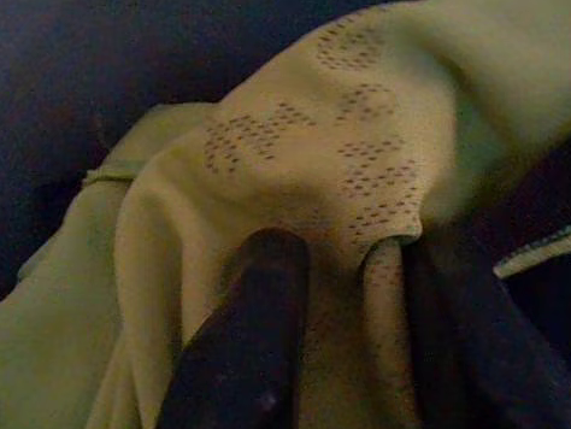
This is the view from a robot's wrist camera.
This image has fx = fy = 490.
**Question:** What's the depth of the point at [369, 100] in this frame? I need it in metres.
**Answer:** approx. 0.088 metres

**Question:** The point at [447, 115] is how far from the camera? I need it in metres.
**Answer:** approx. 0.093 metres

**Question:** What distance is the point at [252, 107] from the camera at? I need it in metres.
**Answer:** approx. 0.096 metres

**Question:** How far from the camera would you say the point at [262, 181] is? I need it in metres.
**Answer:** approx. 0.091 metres

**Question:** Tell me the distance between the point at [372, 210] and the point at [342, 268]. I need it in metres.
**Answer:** approx. 0.013 metres

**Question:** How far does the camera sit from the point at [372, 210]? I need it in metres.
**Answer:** approx. 0.080 metres

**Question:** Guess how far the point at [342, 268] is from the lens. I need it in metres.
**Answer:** approx. 0.086 metres

